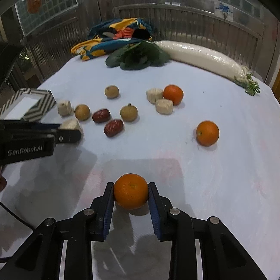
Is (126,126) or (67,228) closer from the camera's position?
(67,228)

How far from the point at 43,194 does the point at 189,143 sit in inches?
8.14

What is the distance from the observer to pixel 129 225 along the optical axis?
0.372 feet

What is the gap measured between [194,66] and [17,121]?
427 mm

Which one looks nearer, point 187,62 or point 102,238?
point 102,238

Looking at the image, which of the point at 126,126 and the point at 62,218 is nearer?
the point at 62,218

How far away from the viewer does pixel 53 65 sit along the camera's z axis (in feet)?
2.433

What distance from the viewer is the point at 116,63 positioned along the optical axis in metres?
0.323

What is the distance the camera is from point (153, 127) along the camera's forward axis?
0.617 ft

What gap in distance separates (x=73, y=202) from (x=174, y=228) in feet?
0.386

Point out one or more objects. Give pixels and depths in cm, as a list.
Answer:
- soft-skinned tangerine (131, 190): 10.2 cm

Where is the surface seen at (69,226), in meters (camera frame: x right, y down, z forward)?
(-0.041, 0.051, 0.058)

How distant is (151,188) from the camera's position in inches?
4.11

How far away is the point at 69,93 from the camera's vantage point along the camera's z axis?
26.4 cm

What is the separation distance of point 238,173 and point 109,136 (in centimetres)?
18.6

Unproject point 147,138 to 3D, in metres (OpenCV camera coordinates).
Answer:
(0.010, -0.001, 0.176)

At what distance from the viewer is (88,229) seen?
0.184 feet

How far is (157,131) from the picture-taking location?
18.3 cm
